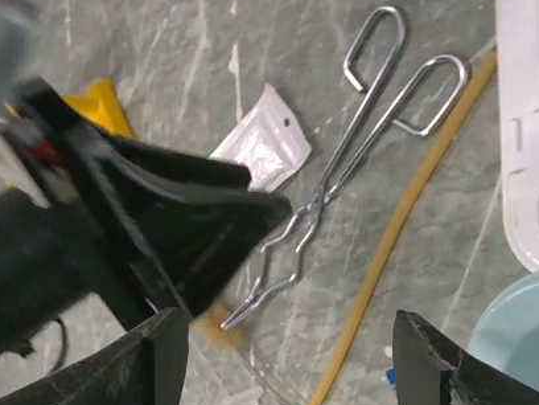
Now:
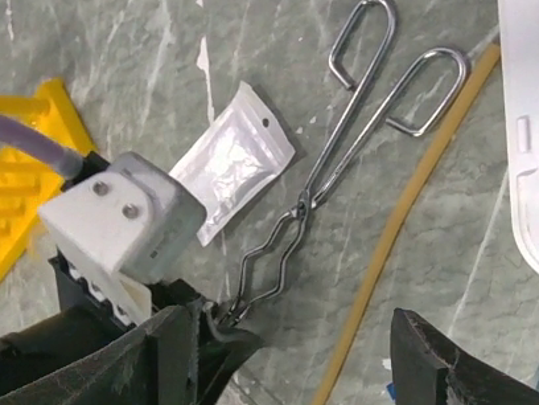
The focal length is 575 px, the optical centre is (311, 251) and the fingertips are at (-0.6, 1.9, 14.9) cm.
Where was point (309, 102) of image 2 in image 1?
[326, 104]
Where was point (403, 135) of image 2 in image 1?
[409, 135]
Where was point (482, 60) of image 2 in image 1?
[482, 66]
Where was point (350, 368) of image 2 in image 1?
[355, 355]
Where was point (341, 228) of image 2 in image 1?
[351, 222]
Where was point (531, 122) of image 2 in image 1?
[522, 124]
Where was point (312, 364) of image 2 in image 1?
[320, 350]
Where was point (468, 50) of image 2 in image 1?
[469, 57]
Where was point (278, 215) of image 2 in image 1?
[295, 208]
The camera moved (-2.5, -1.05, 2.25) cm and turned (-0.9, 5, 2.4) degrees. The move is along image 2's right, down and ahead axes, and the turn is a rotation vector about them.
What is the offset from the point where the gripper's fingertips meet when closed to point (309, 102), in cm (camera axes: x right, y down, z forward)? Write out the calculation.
Match in image 1: (326, 104)
Lens distortion: small
Without the rotation = (326, 104) rotated by (0.9, -5, -2.4) degrees = (269, 95)
Shift in x = 269 - 309 = -40 px
Pixels from centre = 269 - 311 = -42 px
Depth = (focal length * move right - pixels from centre * move ahead) / shift = (575 * (-2.5) - (-42) * 2.25) / (-40) = (-1437.5 - (-94.5)) / (-40) = -1343 / (-40) = 33.6 cm
Right of the camera = (x - centre x) * depth / focal length = (309 - 311) * 33.6 / 575 = -0.1 cm
Down from the camera = (y - centre y) * depth / focal length = (102 - 251) * 33.6 / 575 = -8.7 cm
From the fingertips = (right, down, depth) - fingertips = (-0.1, -8.7, 33.6) - (-0.6, 1.9, 14.9) = (0.5, -10.6, 18.7) cm
Between the fingers? no
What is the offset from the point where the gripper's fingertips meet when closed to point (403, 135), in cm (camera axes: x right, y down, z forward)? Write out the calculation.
Match in image 1: (409, 135)
Lens distortion: small
Without the rotation = (409, 135) rotated by (0.9, -5, -2.4) degrees = (353, 124)
Shift in x = 353 - 403 = -50 px
Pixels from centre = 353 - 311 = 42 px
Depth = (focal length * move right - pixels from centre * move ahead) / shift = (575 * (-2.5) - 42 * 2.25) / (-50) = (-1437.5 - 94.5) / (-50) = -1532 / (-50) = 30.6 cm
Right of the camera = (x - centre x) * depth / focal length = (403 - 311) * 30.6 / 575 = 4.9 cm
Down from the camera = (y - centre y) * depth / focal length = (135 - 251) * 30.6 / 575 = -6.2 cm
From the fingertips = (right, down, depth) - fingertips = (4.9, -6.2, 30.6) - (-0.6, 1.9, 14.9) = (5.5, -8.1, 15.7) cm
Between the fingers? no
